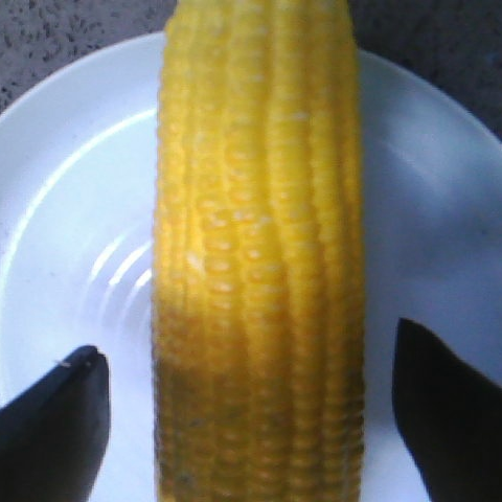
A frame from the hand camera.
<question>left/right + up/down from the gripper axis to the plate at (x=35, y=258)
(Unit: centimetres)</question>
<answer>left by 6.8 cm and up by 0.9 cm</answer>
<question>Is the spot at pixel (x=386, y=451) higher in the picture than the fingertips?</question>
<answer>no</answer>
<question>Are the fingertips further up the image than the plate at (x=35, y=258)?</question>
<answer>no</answer>
